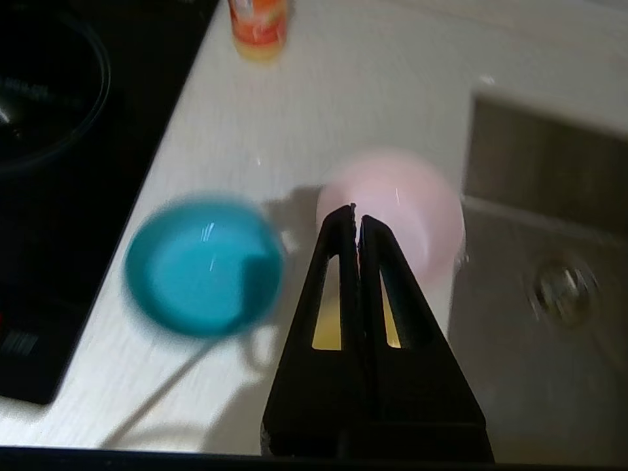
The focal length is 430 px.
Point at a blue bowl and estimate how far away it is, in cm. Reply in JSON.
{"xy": [199, 261], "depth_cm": 31.8}
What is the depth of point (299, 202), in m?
0.351
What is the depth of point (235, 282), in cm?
31.4
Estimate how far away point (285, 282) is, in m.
0.323
